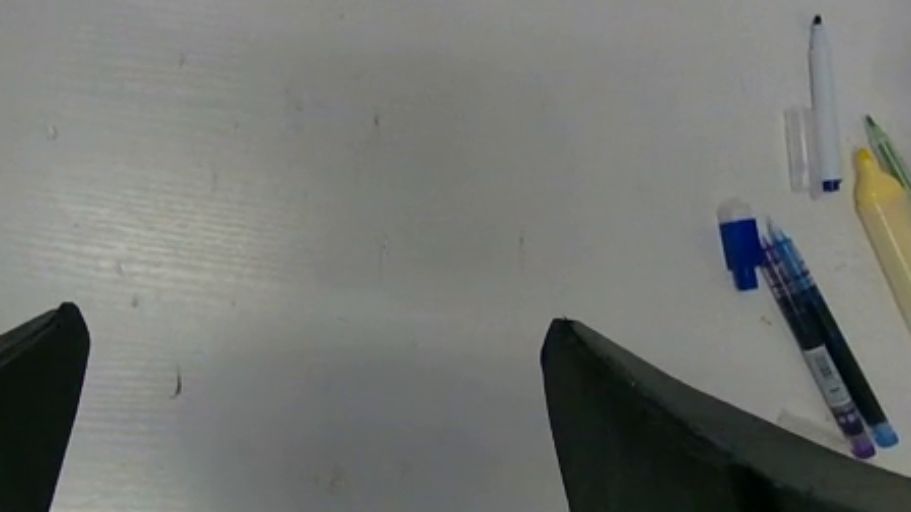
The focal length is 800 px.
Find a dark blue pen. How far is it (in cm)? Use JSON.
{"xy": [799, 282], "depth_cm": 38.0}
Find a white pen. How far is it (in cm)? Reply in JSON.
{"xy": [822, 60], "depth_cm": 39.7}
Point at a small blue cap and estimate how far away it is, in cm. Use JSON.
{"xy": [740, 237], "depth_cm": 38.0}
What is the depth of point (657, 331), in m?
0.37
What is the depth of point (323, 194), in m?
0.36
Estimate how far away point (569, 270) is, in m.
0.37
